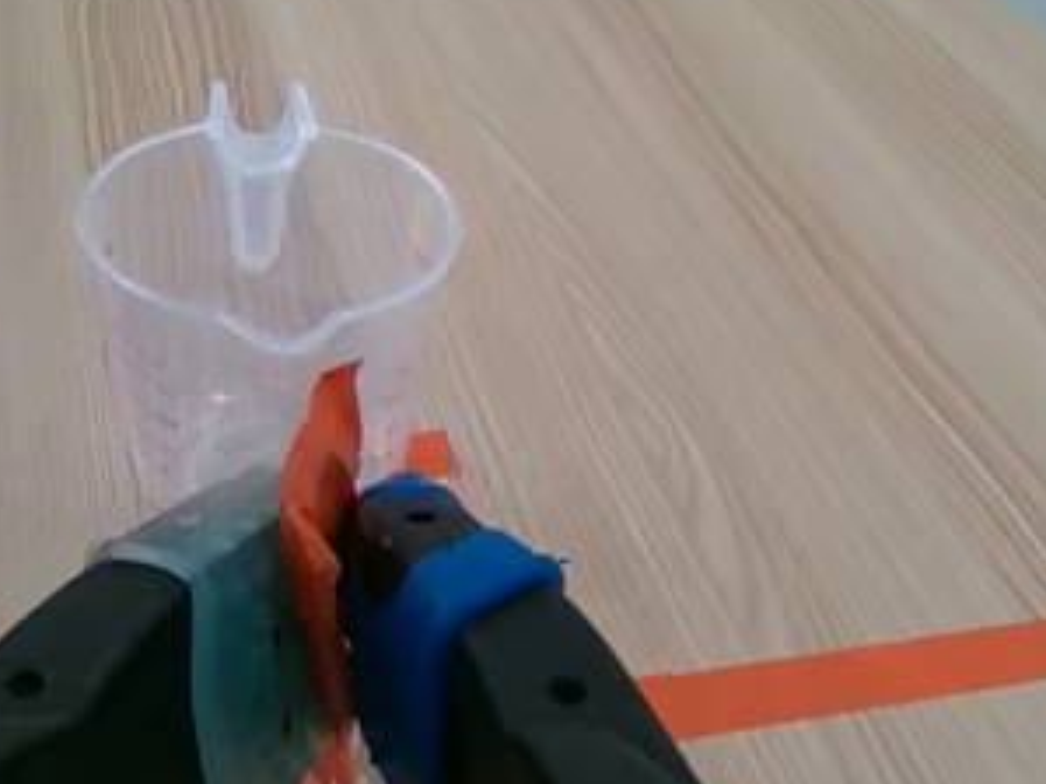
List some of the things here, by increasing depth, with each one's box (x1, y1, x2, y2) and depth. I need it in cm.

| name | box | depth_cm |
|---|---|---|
| clear plastic cup | [77, 80, 462, 504] | 39.0 |
| orange tape | [402, 427, 462, 483] | 40.7 |

